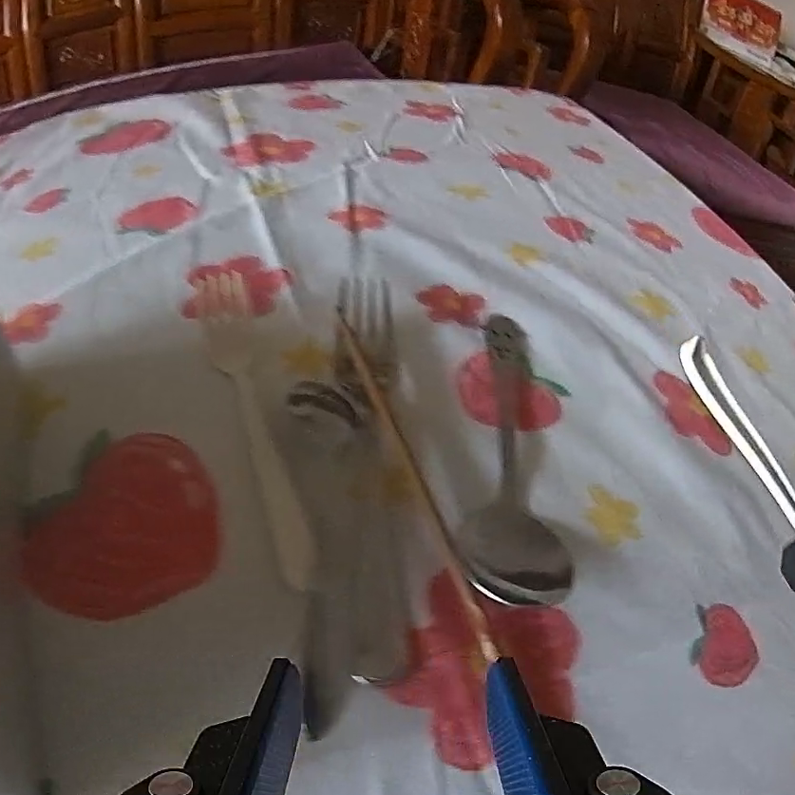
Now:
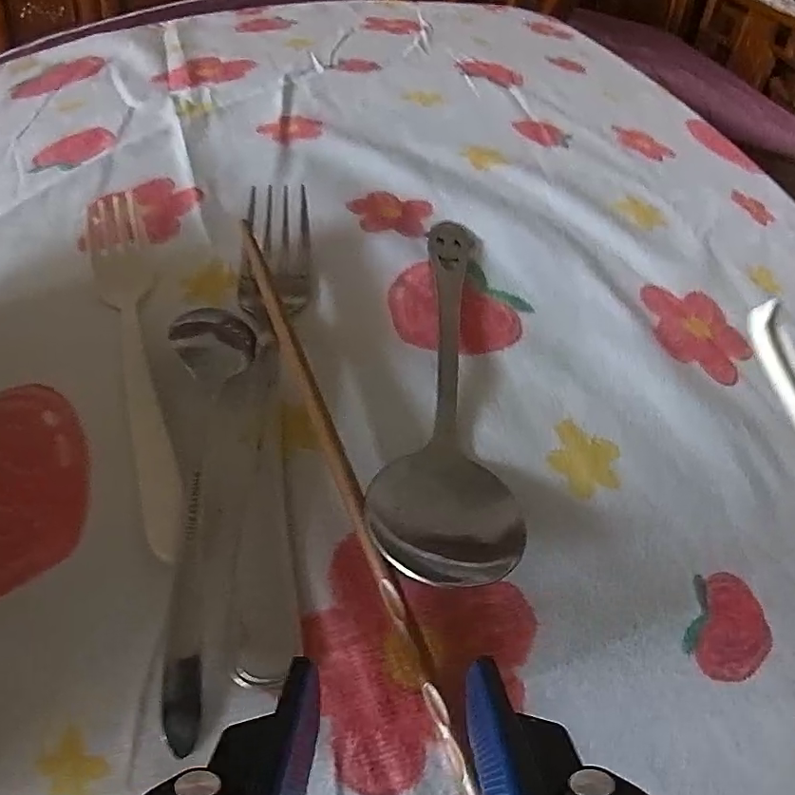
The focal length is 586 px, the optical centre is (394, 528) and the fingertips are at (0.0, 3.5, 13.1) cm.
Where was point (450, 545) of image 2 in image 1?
[523, 577]
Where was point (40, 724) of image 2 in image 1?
[181, 720]
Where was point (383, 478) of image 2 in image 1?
[465, 526]
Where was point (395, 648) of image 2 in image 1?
[477, 656]
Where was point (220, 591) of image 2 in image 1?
[341, 613]
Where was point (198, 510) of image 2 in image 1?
[323, 550]
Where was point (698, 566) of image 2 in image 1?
[700, 598]
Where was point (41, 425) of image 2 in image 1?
[168, 470]
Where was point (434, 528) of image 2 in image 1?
[509, 565]
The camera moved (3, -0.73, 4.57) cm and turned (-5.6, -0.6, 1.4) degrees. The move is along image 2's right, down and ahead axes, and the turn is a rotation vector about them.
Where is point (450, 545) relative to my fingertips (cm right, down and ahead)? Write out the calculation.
In image 1: (523, 577)
Lens distortion: small
Corrected for the turn = (523, 577) rotated by (5.6, 0.6, -1.4) degrees = (529, 516)
Shift in x = 529 - 450 = 79 px
Pixels from centre = 529 - 394 = 135 px
Depth = (focal length * move right - pixels from centre * move ahead) / shift = (586 * 3 - 135 * 4.57) / 79 = (1758 - 616.95) / 79 = 1141.05 / 79 = 14.4 cm
Right of the camera = (x - centre x) * depth / focal length = (450 - 394) * 14.4 / 586 = 1.4 cm
Down from the camera = (y - centre y) * depth / focal length = (545 - 528) * 14.4 / 586 = 0.4 cm
Offset = (right, down, depth) - fingertips = (1.4, 0.4, 14.4) - (0.0, 3.5, 13.1) = (1.4, -3.1, 1.3) cm
Is that point where the fingertips would close? no
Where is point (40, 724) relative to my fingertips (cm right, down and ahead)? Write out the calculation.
In image 1: (181, 720)
Lens distortion: too large to triangulate
Depth: about 12.5 cm
Right of the camera: about -9.2 cm
Down from the camera: about 5.1 cm
Offset = (right, down, depth) - fingertips = (-9.2, 5.1, 12.5) - (0.0, 3.5, 13.1) = (-9.2, 1.6, -0.6) cm
Is that point where the fingertips would close? no
